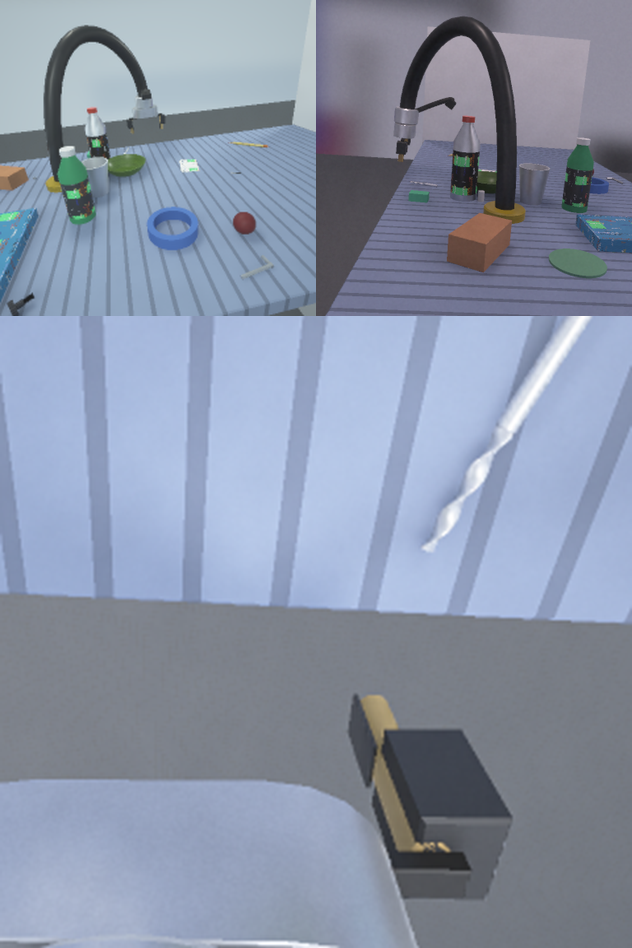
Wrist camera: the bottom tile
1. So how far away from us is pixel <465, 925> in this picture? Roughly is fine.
191 cm
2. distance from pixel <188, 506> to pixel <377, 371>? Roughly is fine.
7 cm
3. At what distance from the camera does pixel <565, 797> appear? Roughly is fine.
166 cm
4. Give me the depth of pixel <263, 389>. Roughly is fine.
19 cm
